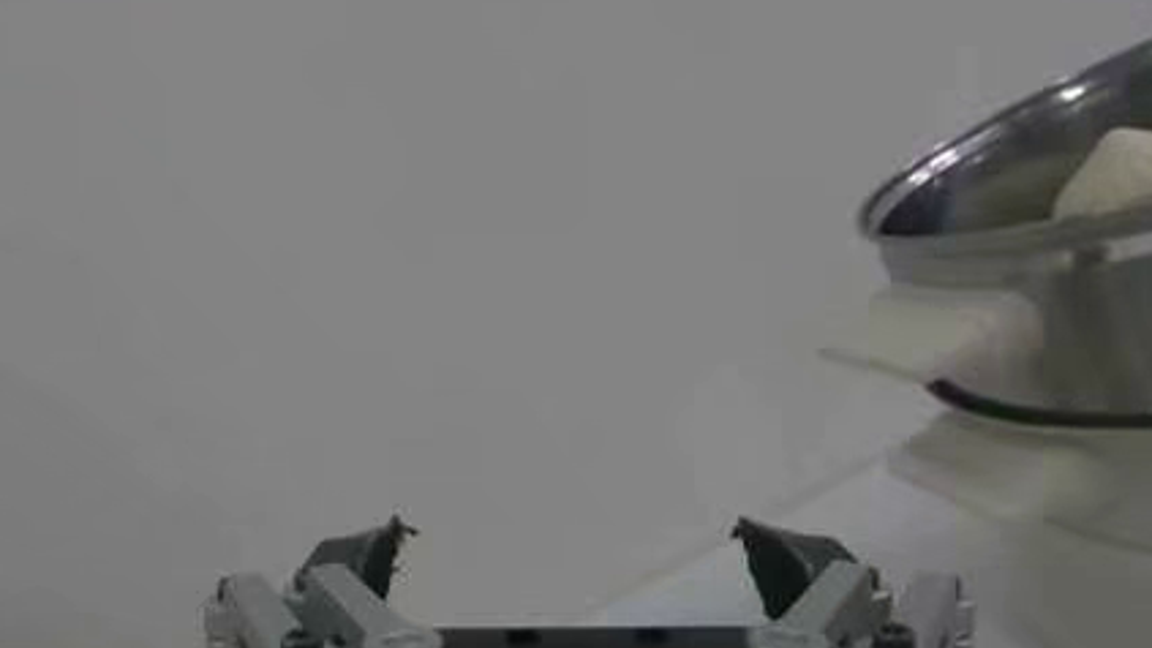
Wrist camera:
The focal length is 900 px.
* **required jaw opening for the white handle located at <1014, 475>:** 3.2 cm
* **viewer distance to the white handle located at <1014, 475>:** 31.2 cm
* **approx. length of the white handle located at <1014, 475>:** 7.7 cm
